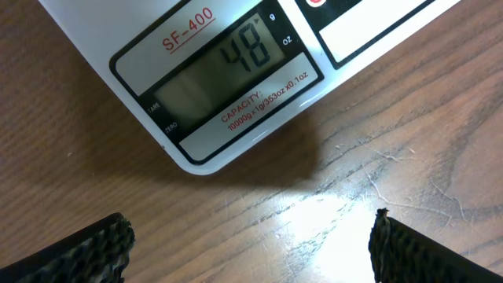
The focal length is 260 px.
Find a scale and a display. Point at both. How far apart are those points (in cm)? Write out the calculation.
Scale: at (215, 66), depth ≈ 10.2 cm
Display: at (233, 63), depth ≈ 10.2 cm
Gap in the image plane ≈ 0.7 cm
Depth gap = 10.2 - 10.2 = 0.0 cm
Distance = √(gap in the image plane² + depth gap²) = √(0.7² + 0.0²) = 0.7 cm
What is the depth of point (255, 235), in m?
0.139
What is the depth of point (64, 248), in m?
0.067
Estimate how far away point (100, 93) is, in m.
0.123
